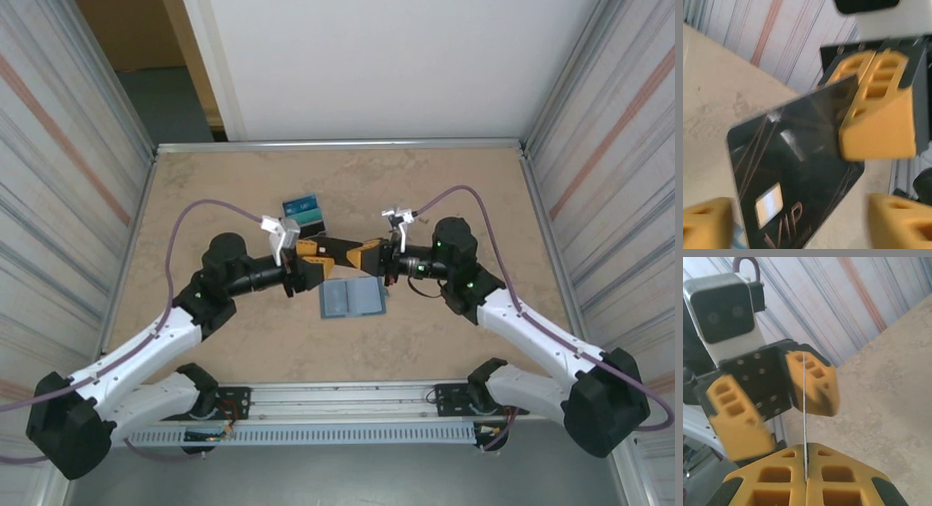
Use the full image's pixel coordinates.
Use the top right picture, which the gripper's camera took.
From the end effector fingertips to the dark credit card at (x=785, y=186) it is 1.0 cm.
